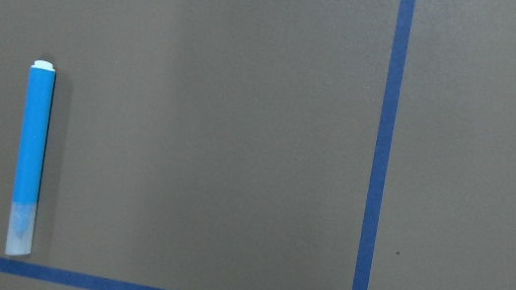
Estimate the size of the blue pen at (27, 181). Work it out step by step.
Actual size ≈ 13.3 cm
Opposite edges: (17, 255), (44, 61)
Size in pixels = √((44 - 17)² + (255 - 61)²) = 196 px
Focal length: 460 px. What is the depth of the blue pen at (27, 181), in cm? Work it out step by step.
Distance from the camera = focal length × actual size / size in pixels = 460 × 13.3 / 196 = 31.2 cm
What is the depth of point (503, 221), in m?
0.298
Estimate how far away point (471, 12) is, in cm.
30.6
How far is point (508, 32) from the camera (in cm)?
30.4
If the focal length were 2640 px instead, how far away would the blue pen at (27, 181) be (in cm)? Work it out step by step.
Distance from the camera = focal length × actual size / size in pixels = 2640 × 13.3 / 196 = 179.1 cm
